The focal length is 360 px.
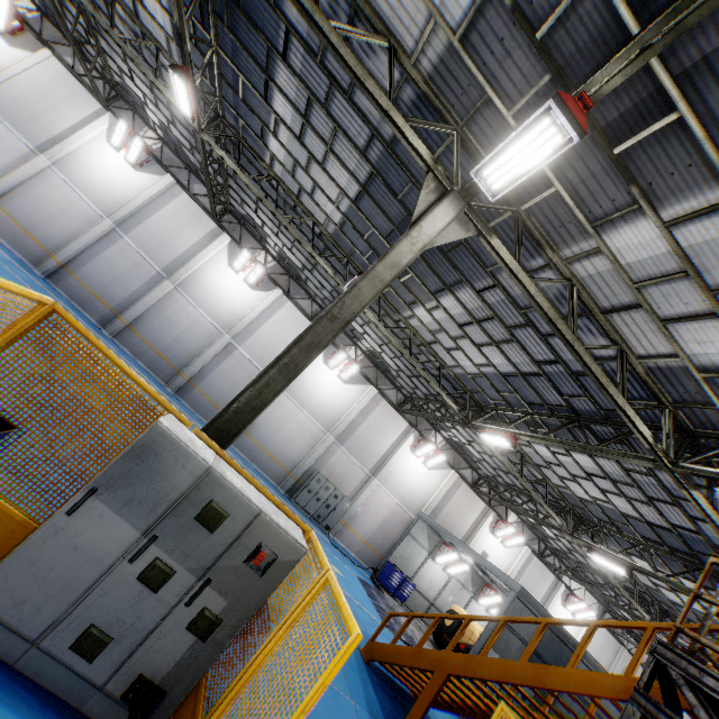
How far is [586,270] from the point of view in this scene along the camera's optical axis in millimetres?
7254

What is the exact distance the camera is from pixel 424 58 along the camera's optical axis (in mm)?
6426

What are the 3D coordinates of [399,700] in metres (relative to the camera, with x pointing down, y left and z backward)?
(8.51, -0.99, -8.97)

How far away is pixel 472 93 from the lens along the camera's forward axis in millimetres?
6285

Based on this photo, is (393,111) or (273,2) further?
(273,2)

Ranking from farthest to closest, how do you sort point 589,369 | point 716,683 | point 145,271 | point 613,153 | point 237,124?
1. point 145,271
2. point 237,124
3. point 589,369
4. point 613,153
5. point 716,683

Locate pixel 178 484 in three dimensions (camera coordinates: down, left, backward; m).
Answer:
(1.22, 1.76, -3.49)

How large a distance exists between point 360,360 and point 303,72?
15132mm

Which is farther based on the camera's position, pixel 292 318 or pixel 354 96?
pixel 292 318

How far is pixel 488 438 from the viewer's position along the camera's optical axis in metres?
13.8

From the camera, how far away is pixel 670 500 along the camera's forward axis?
11102 millimetres

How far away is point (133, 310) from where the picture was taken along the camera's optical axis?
1817 cm

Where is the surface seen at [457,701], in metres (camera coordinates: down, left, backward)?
(8.38, -2.41, -8.80)

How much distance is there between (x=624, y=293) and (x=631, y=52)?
4553 mm

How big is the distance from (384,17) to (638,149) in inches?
191

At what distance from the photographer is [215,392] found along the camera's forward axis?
1938cm

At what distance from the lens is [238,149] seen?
13008 mm

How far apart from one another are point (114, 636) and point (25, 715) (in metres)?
0.66

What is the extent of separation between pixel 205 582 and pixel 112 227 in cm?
2038

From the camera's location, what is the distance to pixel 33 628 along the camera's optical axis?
3.10 metres

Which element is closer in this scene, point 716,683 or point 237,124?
point 716,683

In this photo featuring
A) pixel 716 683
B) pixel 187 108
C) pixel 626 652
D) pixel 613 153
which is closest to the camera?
pixel 716 683

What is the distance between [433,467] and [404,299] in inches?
538
